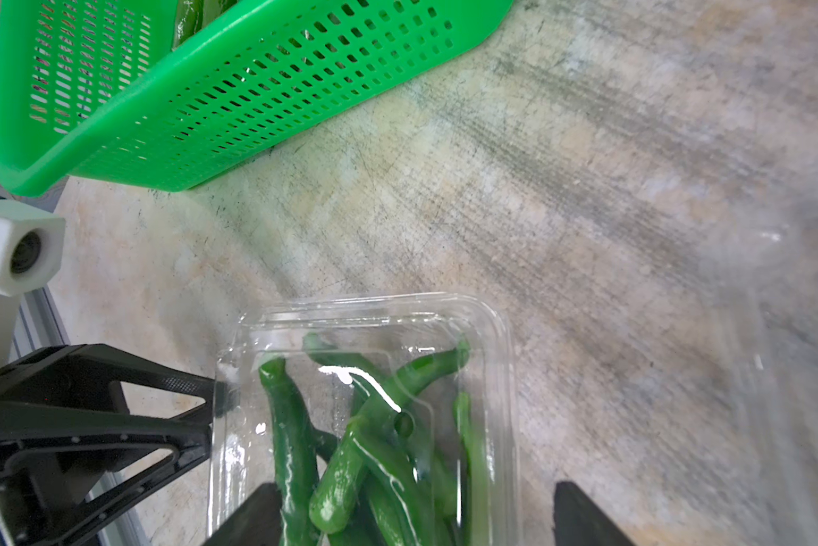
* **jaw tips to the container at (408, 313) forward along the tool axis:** 11 centimeters
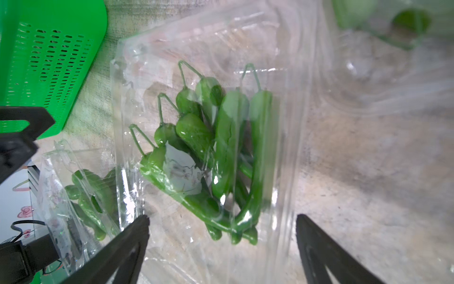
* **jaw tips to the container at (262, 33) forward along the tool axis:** 9 centimeters
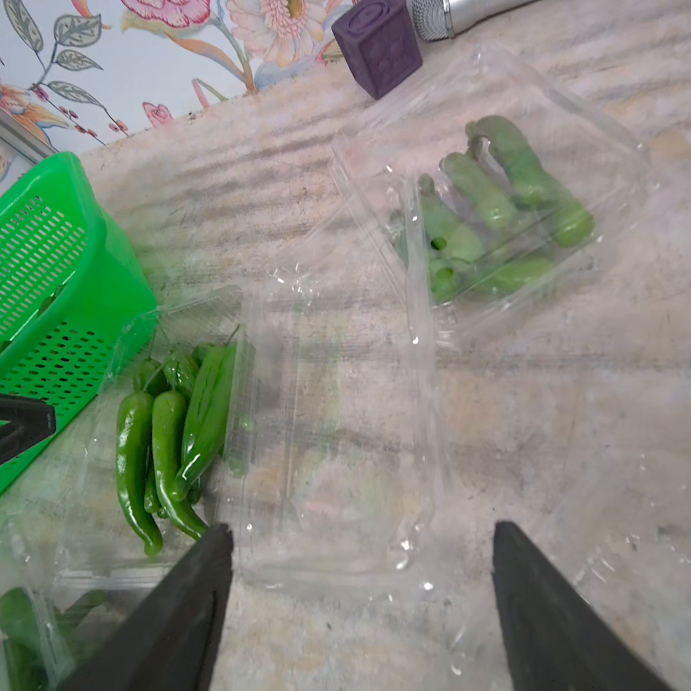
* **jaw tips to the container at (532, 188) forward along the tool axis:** 18 centimeters
